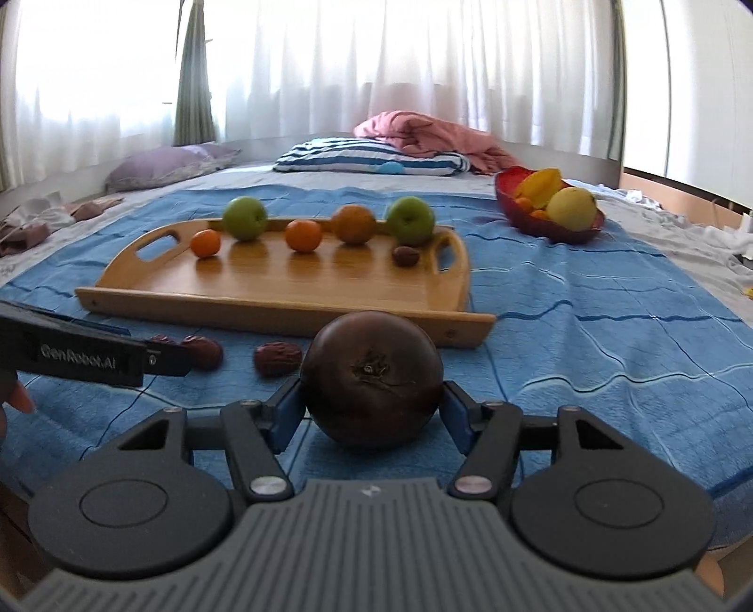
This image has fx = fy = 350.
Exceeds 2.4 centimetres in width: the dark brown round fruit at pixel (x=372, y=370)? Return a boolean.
true
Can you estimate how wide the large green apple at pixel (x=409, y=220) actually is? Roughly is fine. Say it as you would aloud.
six centimetres
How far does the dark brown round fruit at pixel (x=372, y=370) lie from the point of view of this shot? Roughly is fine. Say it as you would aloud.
twelve centimetres
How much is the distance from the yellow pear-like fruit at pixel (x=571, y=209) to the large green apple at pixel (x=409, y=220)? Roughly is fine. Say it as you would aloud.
twenty-nine centimetres
